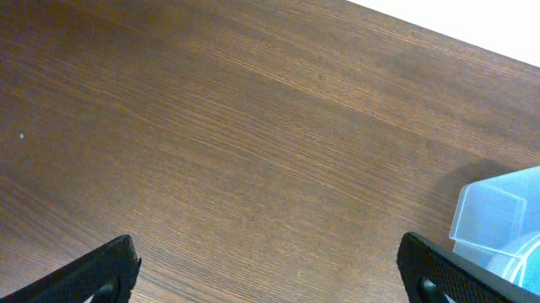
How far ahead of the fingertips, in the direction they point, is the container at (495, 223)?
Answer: 16.9 cm
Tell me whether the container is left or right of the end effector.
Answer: right
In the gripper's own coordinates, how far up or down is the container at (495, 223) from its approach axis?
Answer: down: 13.5 cm
